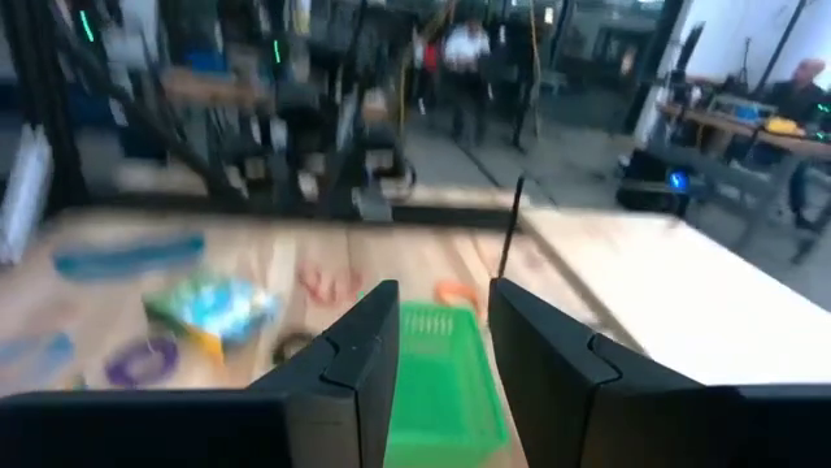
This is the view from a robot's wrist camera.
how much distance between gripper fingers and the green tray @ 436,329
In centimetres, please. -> I estimate 32.1 centimetres.
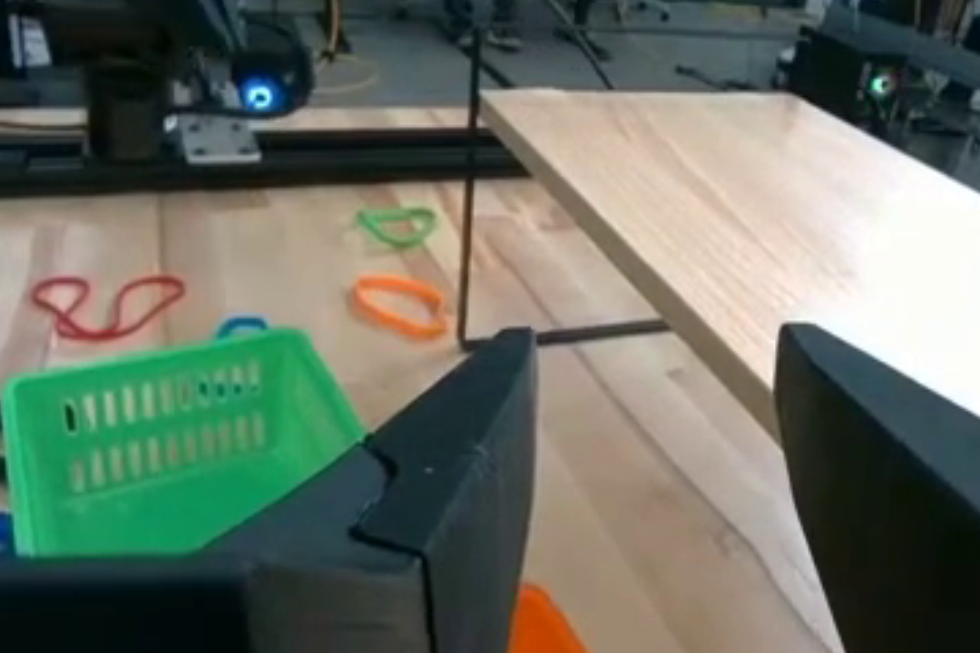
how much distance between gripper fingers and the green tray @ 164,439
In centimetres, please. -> I estimate 32.4 centimetres.
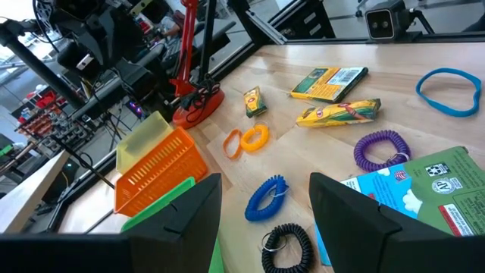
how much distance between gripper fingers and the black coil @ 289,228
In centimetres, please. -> I estimate 13.9 centimetres.
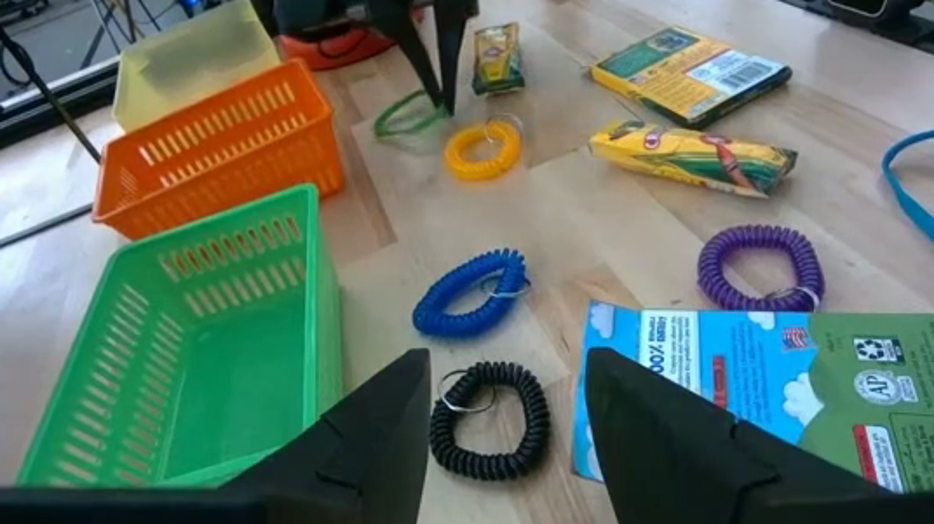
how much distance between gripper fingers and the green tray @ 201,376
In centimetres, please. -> I estimate 23.3 centimetres.
